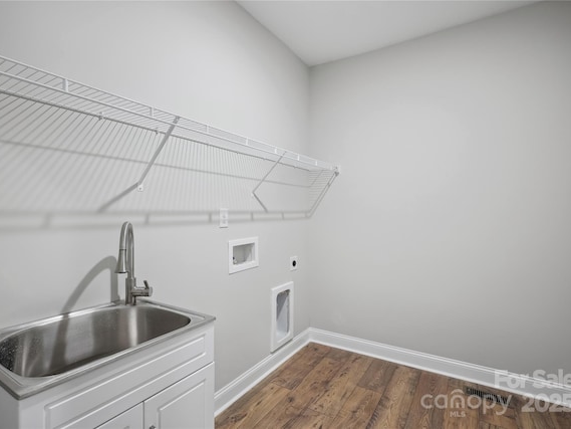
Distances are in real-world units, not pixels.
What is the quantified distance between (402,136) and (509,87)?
0.76 meters

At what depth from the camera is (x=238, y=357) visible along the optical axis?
7.06ft

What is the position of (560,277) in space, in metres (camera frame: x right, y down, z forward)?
(1.85, 0.43, 2.14)

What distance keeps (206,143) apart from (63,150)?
701mm

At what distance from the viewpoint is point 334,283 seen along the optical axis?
2977 millimetres

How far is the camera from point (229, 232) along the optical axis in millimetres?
2088

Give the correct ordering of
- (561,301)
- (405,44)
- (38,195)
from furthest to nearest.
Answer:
(405,44)
(561,301)
(38,195)

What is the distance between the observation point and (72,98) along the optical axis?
1.28m

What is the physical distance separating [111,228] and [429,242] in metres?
2.29

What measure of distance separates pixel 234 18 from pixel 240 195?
1.23m

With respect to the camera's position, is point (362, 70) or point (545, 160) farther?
point (362, 70)

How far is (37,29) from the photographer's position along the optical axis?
3.85 feet

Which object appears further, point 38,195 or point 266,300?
point 266,300

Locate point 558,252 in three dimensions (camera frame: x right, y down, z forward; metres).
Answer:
(1.84, 0.26, 2.14)

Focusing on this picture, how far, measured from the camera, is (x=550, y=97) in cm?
215

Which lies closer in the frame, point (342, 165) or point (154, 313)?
point (154, 313)

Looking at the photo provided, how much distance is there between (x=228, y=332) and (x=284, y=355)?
0.81 metres

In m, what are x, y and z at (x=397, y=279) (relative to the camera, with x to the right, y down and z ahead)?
(0.96, 0.56, 2.68)

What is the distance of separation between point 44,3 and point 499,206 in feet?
9.32

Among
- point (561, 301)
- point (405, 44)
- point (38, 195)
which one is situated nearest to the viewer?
point (38, 195)

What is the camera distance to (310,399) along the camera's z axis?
211 centimetres

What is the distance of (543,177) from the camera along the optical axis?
2.17 meters

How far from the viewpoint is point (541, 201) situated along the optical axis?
2.18 m
